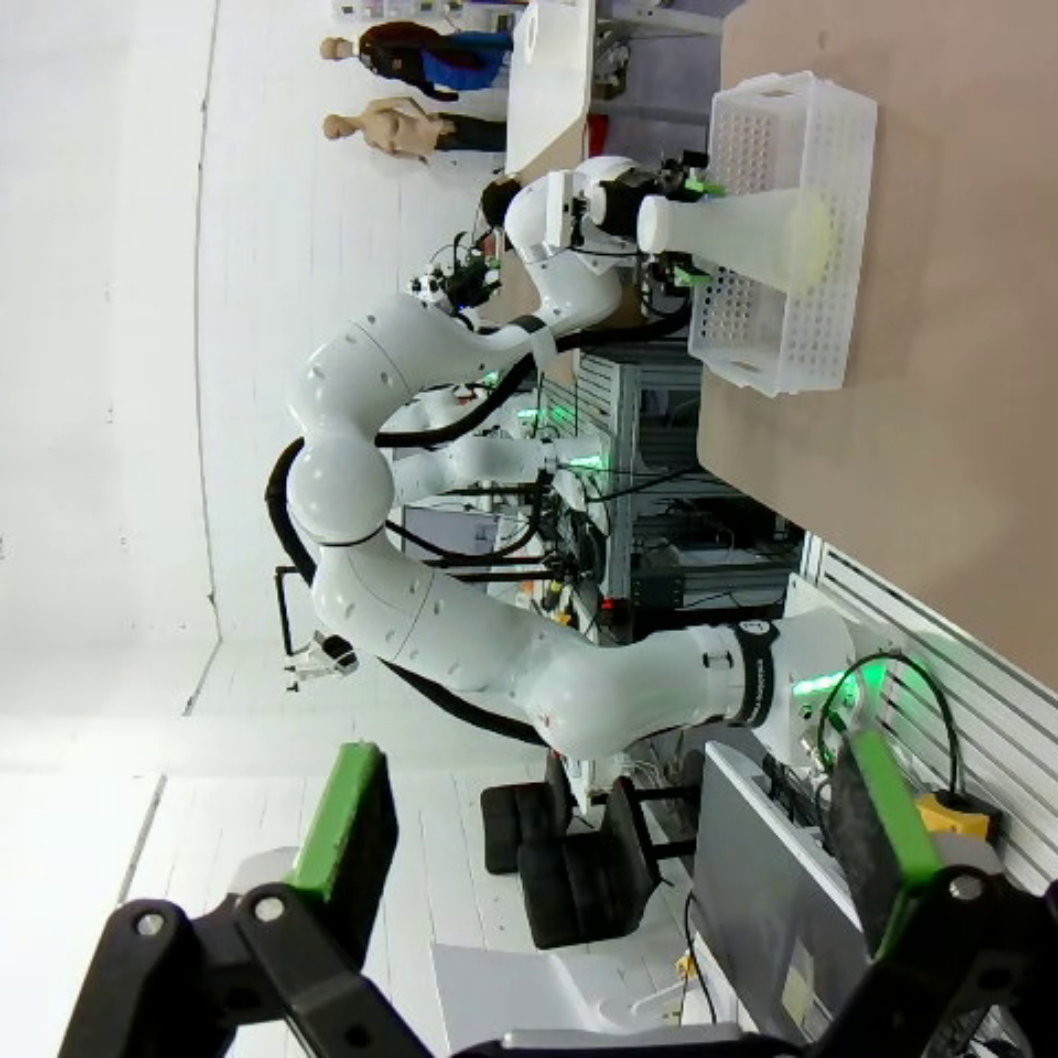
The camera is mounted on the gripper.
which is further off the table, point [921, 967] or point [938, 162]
point [921, 967]
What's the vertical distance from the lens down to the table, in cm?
41.1 cm
